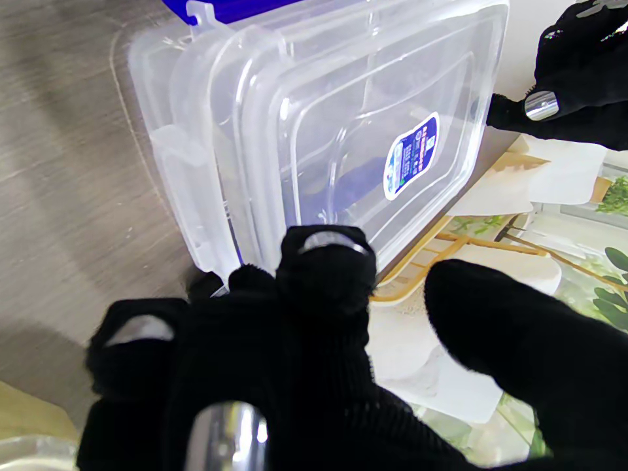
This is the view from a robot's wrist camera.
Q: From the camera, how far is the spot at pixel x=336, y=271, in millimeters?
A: 68 mm
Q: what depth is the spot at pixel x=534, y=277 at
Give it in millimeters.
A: 541 mm
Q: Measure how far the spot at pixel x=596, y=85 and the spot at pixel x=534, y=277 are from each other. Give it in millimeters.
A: 421 mm
